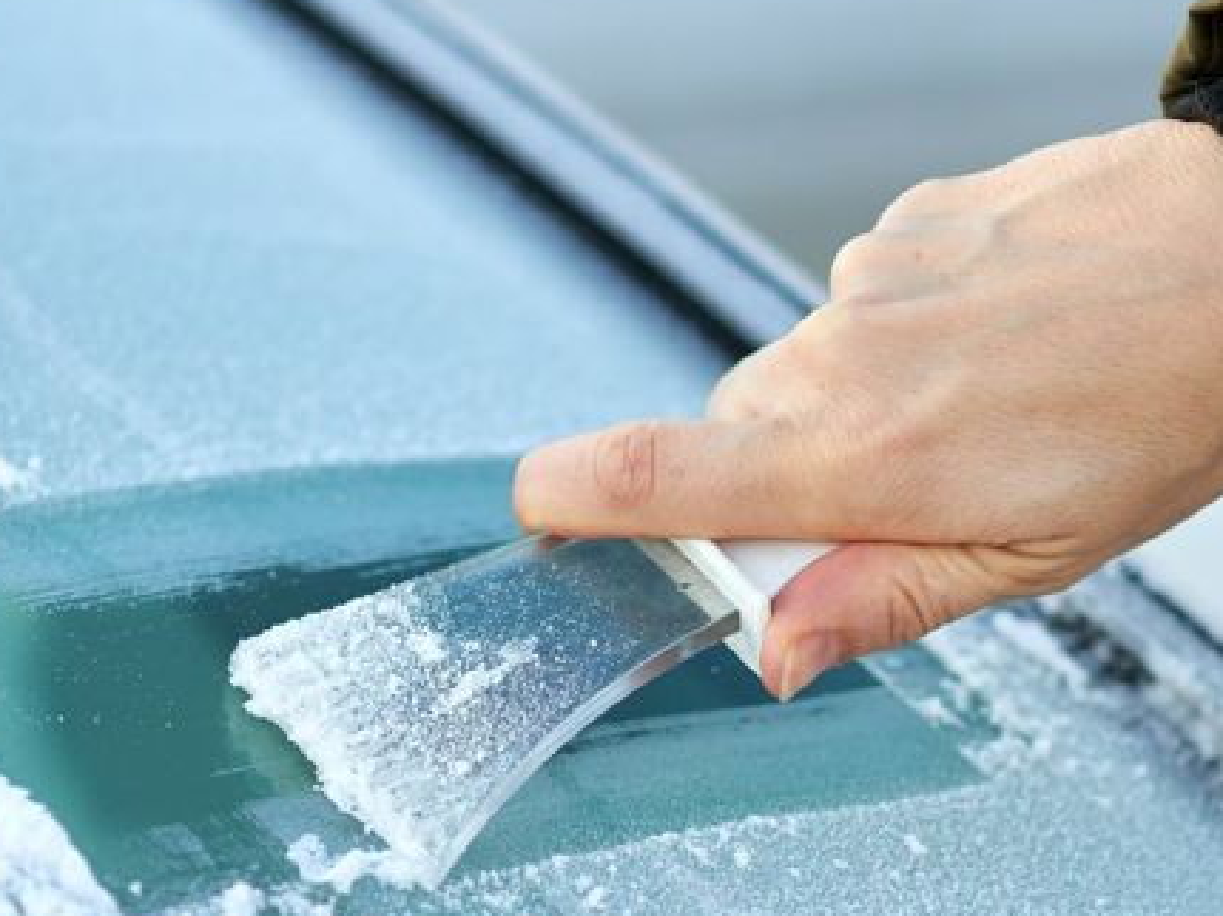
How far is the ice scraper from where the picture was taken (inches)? 26.1
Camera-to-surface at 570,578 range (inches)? 27.0
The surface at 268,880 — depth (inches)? 24.2
